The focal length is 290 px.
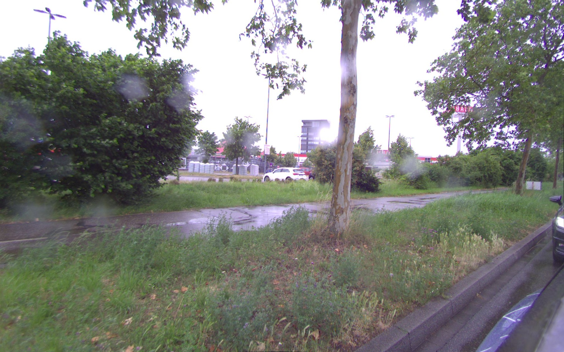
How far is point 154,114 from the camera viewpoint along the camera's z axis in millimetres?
8716

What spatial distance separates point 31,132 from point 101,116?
188cm

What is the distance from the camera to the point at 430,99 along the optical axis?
14.6 meters

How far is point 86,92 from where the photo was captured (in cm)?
788

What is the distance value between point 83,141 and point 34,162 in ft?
4.68

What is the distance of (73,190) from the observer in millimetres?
8579

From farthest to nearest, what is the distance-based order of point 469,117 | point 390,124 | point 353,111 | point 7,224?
point 390,124 → point 469,117 → point 7,224 → point 353,111

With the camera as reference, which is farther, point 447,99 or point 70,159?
point 447,99

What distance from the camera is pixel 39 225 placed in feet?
21.3

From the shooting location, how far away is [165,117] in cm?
853

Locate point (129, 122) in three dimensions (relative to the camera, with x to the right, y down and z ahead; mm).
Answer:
(-4679, -1531, 9157)

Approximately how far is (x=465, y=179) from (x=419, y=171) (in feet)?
34.4

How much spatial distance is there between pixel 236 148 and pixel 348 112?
32.4 meters

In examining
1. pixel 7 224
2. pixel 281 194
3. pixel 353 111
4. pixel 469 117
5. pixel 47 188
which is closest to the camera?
pixel 353 111

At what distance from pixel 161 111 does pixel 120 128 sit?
3.93 feet

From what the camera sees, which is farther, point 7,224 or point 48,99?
point 48,99

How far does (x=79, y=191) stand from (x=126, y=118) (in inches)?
100

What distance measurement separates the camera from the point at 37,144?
26.2 feet

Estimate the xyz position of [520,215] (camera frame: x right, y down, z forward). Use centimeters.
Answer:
(740, 127, 889)

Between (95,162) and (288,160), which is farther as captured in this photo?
(288,160)

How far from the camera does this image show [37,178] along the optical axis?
783cm

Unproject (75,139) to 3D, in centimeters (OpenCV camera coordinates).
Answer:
(-545, -85, 782)

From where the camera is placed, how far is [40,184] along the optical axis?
7.85 meters
